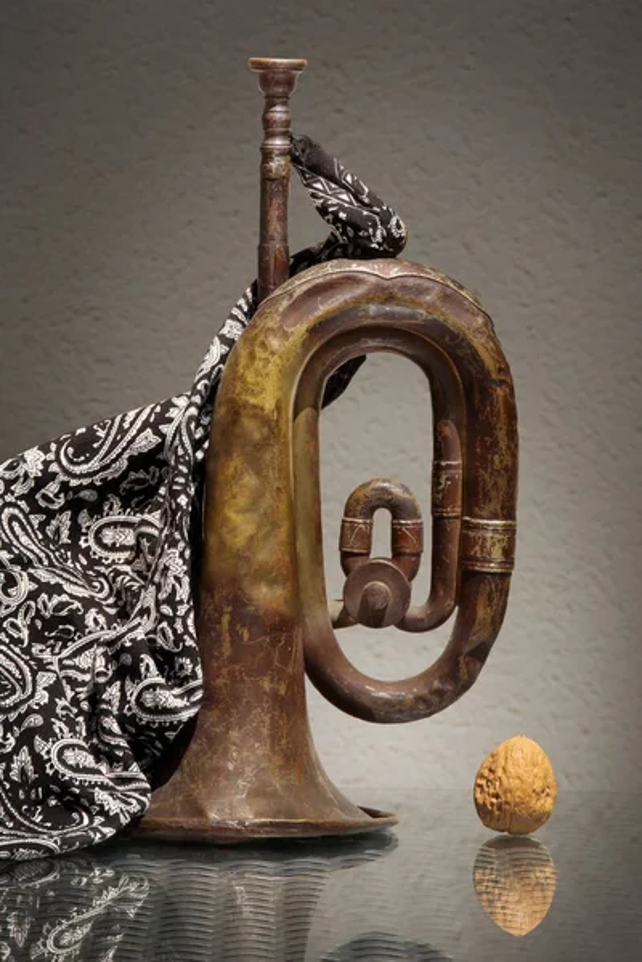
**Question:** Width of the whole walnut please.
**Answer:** Just about 0.03 meters.

